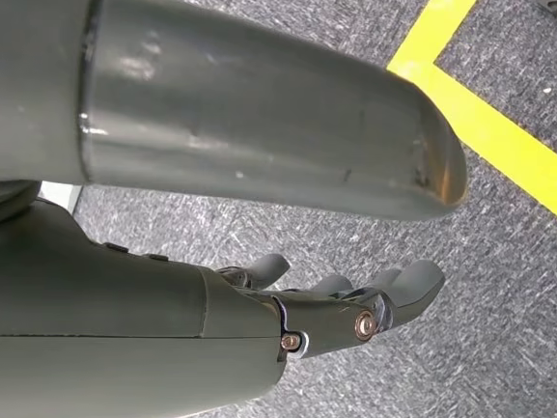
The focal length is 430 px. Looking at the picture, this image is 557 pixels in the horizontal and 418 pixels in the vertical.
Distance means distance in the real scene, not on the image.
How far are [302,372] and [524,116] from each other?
56.6 centimetres

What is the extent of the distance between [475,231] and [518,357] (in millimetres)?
185

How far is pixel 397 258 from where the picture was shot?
663 millimetres

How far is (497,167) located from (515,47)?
0.161 metres

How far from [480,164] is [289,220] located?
13.44 inches

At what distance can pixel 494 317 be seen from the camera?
0.582m

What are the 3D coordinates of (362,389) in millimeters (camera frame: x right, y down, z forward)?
(143, 307, 719)

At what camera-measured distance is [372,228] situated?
687mm

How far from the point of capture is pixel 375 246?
68.4cm

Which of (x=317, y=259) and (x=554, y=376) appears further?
(x=317, y=259)

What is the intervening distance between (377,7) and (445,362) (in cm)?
55.7

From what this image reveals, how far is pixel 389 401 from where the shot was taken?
2.265 feet

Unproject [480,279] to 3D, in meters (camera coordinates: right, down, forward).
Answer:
(0.290, 0.102, 0.591)

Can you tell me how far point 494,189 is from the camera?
0.573 metres

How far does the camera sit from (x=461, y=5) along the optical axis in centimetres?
58.6

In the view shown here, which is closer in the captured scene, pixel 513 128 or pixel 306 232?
pixel 513 128

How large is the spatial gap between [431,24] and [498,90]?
0.468ft

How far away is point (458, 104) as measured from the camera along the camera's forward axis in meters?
0.595

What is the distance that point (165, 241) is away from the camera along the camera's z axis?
3.255 feet

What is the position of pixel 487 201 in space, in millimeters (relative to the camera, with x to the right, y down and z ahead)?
(296, -11, 579)
